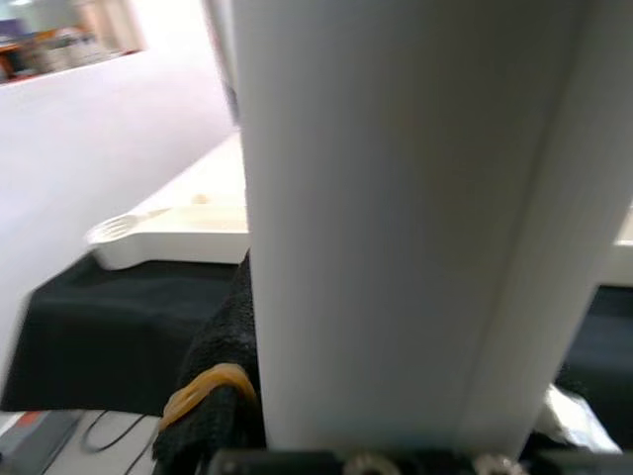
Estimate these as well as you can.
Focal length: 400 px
**Question:** Which has the larger depth value, the point at (x=570, y=101) or the point at (x=420, y=450)?
1) the point at (x=570, y=101)
2) the point at (x=420, y=450)
**Answer:** 2

**Question:** Work out whether the point at (x=108, y=274) or the point at (x=337, y=304) is the more distant one.
1) the point at (x=108, y=274)
2) the point at (x=337, y=304)
**Answer:** 1

**Question:** Determine the distance from the leg at (x=415, y=219) to the point at (x=470, y=102).
**Answer:** 14 mm

**Question:** Depth of the point at (x=470, y=102) from the viewer?
1) 42 mm
2) 20 mm
3) 182 mm
4) 87 mm
**Answer:** 1

**Question:** How far is the leg at (x=415, y=219) from where the picture was taken?
1) 48 mm
2) 185 mm
3) 364 mm
4) 94 mm
**Answer:** 1

**Question:** For this image, determine the depth of the point at (x=508, y=79).
1) 10 mm
2) 16 mm
3) 41 mm
4) 25 mm
**Answer:** 3

